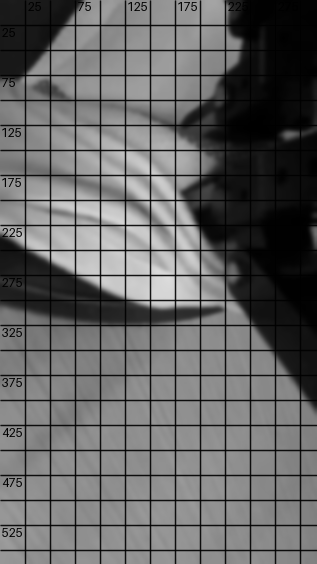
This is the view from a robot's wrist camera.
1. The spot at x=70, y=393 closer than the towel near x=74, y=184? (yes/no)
no
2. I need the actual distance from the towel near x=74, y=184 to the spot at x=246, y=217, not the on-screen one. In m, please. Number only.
0.055
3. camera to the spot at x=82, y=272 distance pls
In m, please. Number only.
0.151
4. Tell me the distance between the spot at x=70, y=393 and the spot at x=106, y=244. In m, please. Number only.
0.069
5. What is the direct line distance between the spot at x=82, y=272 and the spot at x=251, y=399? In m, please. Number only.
0.148
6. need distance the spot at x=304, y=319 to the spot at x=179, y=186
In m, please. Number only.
0.072
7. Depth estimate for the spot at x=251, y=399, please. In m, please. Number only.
0.264
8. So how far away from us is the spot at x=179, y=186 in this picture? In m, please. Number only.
0.156
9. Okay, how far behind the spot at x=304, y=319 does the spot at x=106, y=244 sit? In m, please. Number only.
0.056
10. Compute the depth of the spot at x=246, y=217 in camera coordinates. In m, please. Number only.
0.120
